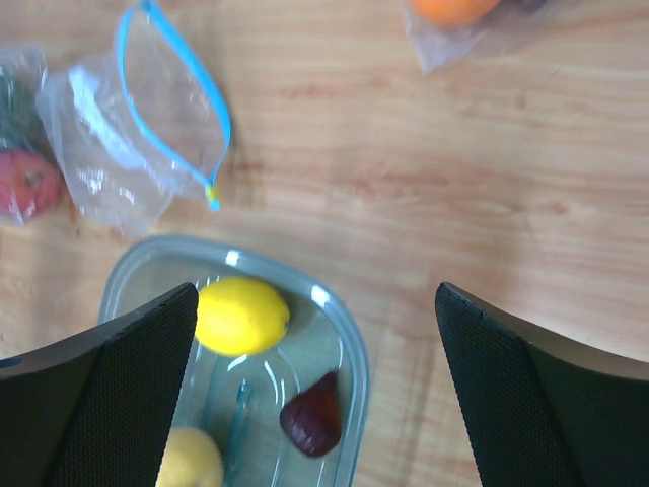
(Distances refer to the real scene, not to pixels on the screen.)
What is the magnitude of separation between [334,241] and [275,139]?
0.373ft

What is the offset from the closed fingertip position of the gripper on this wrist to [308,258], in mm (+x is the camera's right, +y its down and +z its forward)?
(-9, -6, 205)

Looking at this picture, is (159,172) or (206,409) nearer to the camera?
(159,172)

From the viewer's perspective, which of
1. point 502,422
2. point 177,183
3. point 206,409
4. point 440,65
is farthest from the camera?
point 206,409

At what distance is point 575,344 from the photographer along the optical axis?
0.287 ft

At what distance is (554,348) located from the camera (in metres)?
0.086

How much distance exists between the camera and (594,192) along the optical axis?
0.883ft

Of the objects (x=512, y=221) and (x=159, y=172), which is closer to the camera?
(x=512, y=221)

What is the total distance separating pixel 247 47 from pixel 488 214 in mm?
277

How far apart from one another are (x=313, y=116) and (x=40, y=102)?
281 millimetres

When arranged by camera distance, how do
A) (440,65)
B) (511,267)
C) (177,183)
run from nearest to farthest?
(511,267) → (440,65) → (177,183)

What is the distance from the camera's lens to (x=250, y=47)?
1.258ft

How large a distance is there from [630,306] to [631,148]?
106mm

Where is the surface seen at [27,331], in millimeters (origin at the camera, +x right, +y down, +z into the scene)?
(-386, 118, 512)

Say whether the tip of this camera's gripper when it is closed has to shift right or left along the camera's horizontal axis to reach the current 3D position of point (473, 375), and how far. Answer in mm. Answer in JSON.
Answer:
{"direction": "right", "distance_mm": 47}

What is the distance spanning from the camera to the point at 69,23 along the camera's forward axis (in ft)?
1.616

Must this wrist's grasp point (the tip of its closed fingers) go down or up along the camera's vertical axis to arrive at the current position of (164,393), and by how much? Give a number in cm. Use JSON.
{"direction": "down", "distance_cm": 2.6}

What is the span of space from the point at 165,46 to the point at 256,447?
42.9 cm

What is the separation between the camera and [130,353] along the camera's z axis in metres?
0.098

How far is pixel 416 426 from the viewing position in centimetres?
31.3

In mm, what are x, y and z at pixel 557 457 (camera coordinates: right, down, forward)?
(46, 42, 76)

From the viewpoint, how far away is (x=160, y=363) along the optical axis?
116 millimetres

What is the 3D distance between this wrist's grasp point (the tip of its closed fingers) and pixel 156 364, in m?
0.061

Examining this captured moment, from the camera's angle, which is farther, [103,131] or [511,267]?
[103,131]

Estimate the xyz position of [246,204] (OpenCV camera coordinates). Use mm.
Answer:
(-71, -36, 381)

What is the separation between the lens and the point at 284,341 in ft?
1.185

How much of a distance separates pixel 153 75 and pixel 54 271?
0.908 ft
